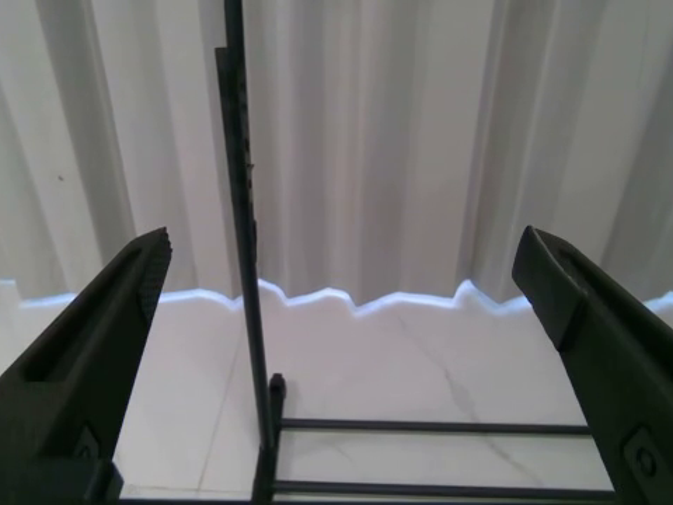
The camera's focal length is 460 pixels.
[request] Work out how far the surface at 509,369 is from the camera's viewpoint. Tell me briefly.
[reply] About 1.118 meters.
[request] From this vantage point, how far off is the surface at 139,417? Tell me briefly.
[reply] Somewhere near 0.955 meters.
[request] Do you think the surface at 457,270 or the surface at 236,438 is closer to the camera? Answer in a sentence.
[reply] The surface at 236,438 is closer to the camera.
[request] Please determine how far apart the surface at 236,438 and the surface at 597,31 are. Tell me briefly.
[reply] Close to 1.094 meters.
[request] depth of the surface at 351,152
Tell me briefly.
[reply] Maybe 1.044 meters.
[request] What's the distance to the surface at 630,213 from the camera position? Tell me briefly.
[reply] Around 1.089 meters.
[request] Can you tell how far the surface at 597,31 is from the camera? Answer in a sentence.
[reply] The depth is 0.924 meters.
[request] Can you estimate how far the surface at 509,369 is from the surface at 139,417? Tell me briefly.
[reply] 0.863 meters or so.
